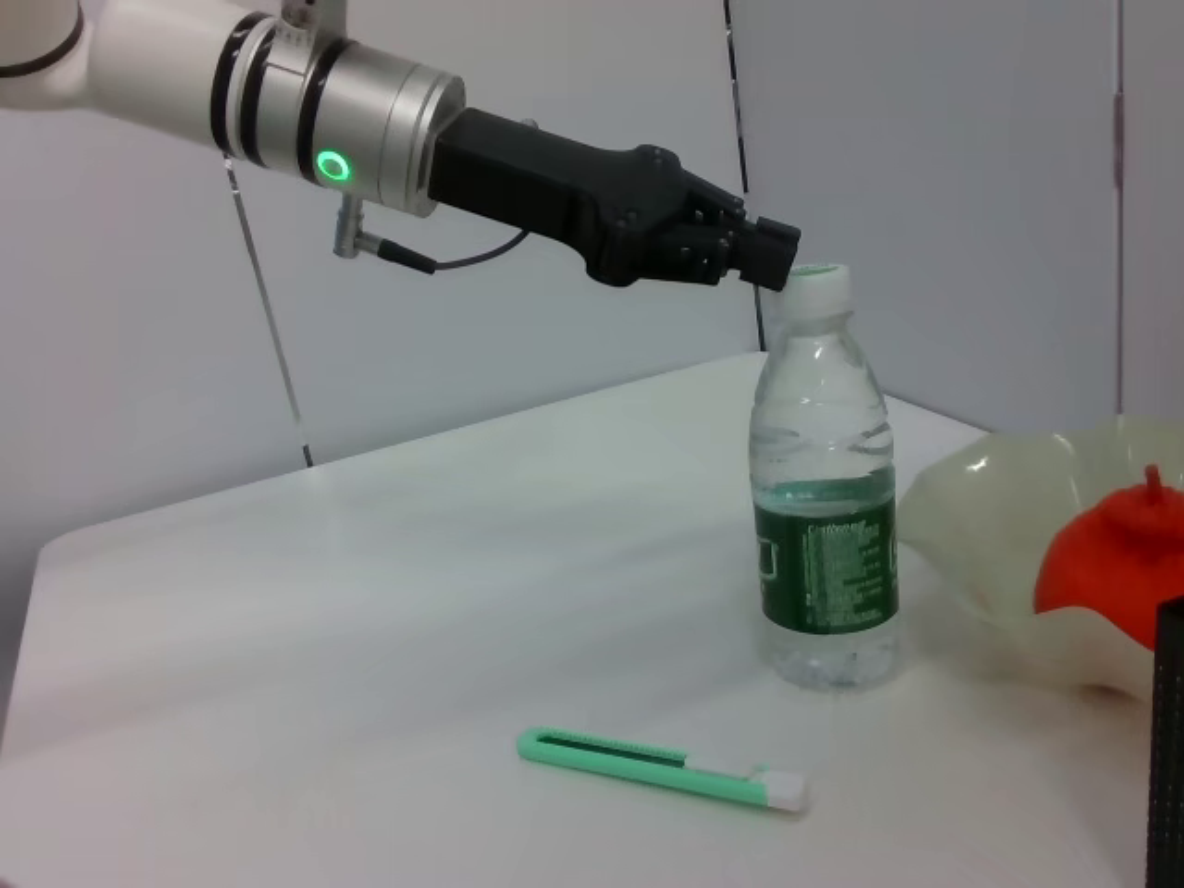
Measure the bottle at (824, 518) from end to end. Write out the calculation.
Physical size ~ 18.1 cm
Endpoints: (811, 267), (833, 687)
Apparent size = sqrt((833 - 811)**2 + (687 - 267)**2) = 421 px
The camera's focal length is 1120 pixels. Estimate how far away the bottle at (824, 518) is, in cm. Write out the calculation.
Distance = focal length * physical size / apparent size = 1120 * 18.1 / 421 = 48.2 cm
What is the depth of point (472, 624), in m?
0.595
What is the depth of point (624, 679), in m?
0.521
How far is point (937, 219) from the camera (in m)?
0.728
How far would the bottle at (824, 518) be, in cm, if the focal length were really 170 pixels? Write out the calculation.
Distance = focal length * physical size / apparent size = 170 * 18.1 / 421 = 7.3 cm
